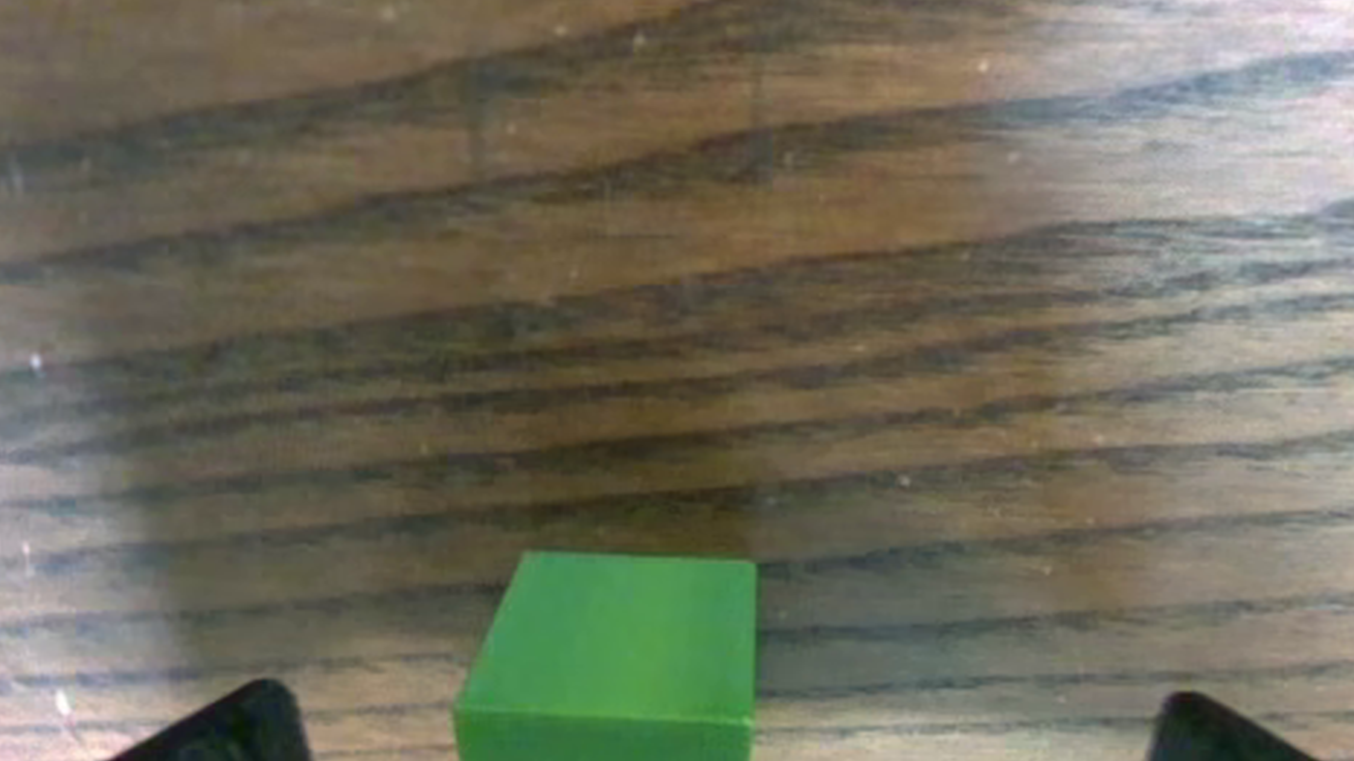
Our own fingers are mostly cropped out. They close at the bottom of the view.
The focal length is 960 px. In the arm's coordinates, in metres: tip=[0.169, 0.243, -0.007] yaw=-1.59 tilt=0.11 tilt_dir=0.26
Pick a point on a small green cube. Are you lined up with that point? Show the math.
Small green cube: pixel (614, 742)
Where the gripper would land: (725, 737)
Offset right in the image ≈ -0.009 m
Offset up in the image ≈ 0.011 m
Image right, in the arm's axes = (cos(yaw), sin(yaw)) = (cos(-1.59), sin(-1.59)) = (-0.019, -1.000)
Image up, in the arm's axes = (-sin(yaw), cos(yaw)) = (1.000, -0.019)
Move = offset right * image right + offset up * image up = -0.009 * (-0.019, -1.000) + 0.011 * (1.000, -0.019) = (0.011, 0.009) m
Goal = tip + move = (0.169, 0.243) + (0.011, 0.009) = (0.180, 0.252) m
Distance to move = sqrt(0.011^2 + 0.009^2) = 0.014 m
Lined up (within 0.02 m)? 0.014 < 0.02, so yes
